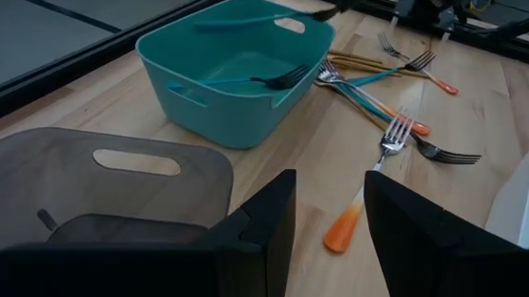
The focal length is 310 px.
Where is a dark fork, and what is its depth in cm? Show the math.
Position in the image: (437, 155)
Endpoints: (417, 144), (474, 164)
Apparent span = sqrt((474 - 417)^2 + (164 - 144)^2) = 60 px
Physical span ≈ 6.6 cm
Depth = focal length * physical span / apparent span = 310 * 6.6 / 60 = 34.1 cm
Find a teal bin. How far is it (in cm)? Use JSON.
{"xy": [233, 112], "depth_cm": 27.3}
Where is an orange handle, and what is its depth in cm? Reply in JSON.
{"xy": [338, 237], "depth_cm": 26.0}
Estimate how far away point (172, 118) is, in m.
0.325
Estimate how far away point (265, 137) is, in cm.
31.8
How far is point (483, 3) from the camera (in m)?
3.490
